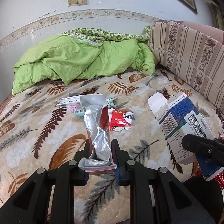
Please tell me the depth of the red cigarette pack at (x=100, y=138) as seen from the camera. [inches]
The camera sees the red cigarette pack at (x=100, y=138) at a depth of 3.0 in.
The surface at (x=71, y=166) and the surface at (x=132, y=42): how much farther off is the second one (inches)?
From the viewpoint, the surface at (x=132, y=42) is farther than the surface at (x=71, y=166) by approximately 24.2 in.
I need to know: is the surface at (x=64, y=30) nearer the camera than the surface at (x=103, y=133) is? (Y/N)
N.
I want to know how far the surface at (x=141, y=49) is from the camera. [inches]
The surface at (x=141, y=49) appears at a camera distance of 28.1 in.
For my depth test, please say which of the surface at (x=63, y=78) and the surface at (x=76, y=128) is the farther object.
Of the surface at (x=63, y=78) and the surface at (x=76, y=128), the one sitting further away is the surface at (x=63, y=78).
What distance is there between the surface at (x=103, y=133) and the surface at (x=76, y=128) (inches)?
The surface at (x=103, y=133) and the surface at (x=76, y=128) sit about 10.1 in from each other.
